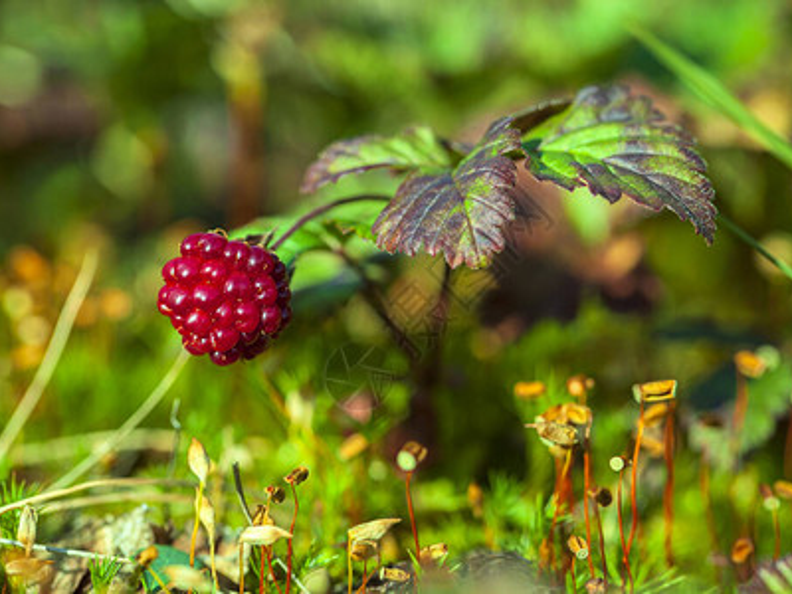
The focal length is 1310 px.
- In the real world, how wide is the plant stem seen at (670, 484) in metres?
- roughly 0.001 metres
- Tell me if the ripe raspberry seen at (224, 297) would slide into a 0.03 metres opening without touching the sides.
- yes
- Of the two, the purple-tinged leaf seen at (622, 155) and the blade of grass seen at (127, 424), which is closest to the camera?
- the purple-tinged leaf
